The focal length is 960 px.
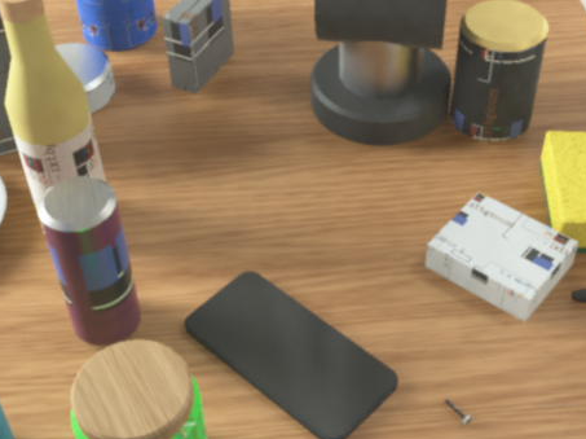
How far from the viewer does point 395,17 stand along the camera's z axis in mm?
790

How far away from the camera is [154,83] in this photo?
95.1 cm

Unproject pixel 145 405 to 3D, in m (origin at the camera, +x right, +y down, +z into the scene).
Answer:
(-0.087, 0.110, 0.567)

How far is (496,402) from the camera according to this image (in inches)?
26.97

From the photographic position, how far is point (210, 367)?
71.1 cm

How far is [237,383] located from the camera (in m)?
0.700

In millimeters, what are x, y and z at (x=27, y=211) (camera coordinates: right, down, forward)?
(-231, -7, 829)

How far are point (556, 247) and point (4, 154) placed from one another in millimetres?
496

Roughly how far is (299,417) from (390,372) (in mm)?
75

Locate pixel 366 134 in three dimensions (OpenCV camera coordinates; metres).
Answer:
(0.066, -0.077, 0.865)

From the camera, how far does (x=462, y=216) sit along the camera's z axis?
774 millimetres

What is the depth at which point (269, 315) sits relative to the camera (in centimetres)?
73.3

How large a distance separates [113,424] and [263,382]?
0.511 ft

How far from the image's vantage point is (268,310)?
737 millimetres

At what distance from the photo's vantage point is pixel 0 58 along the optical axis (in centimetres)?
81.2
